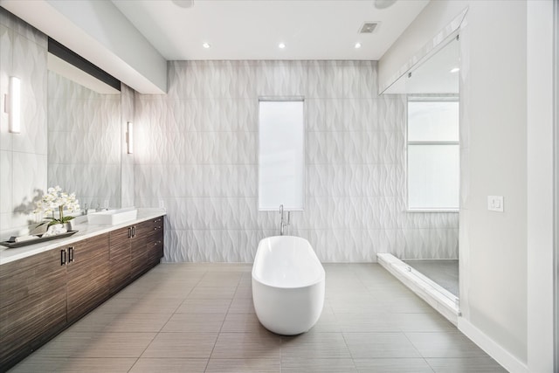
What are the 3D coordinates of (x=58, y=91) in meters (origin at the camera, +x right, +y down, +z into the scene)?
(-2.39, -1.03, 2.87)

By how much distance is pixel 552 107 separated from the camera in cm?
159

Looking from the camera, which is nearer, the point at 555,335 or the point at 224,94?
the point at 555,335

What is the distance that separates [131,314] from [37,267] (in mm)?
1000

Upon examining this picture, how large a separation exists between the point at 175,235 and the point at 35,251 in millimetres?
2293

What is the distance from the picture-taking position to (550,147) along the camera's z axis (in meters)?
1.60

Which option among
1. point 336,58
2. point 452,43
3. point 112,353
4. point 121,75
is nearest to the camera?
point 112,353

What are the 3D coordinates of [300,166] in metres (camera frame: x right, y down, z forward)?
(0.36, -0.34, 4.42)

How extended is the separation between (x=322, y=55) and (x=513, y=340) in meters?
3.93

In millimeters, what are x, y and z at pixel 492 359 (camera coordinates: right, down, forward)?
(1630, 1326, 2027)

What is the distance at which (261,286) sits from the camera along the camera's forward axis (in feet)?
7.23

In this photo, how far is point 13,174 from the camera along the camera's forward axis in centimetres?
235

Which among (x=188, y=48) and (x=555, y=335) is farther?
(x=188, y=48)

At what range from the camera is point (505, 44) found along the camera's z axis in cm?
191

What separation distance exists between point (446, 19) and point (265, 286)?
302cm

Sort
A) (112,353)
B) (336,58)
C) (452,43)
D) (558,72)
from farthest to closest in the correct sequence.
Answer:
(336,58) → (452,43) → (112,353) → (558,72)

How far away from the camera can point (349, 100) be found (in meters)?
4.28

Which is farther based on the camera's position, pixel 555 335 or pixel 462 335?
pixel 462 335

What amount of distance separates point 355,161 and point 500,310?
8.88 feet

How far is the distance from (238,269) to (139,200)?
195cm

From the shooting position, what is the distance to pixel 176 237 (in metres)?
4.27

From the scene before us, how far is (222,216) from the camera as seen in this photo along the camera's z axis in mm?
4273

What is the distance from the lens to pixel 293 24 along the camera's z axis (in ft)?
10.6
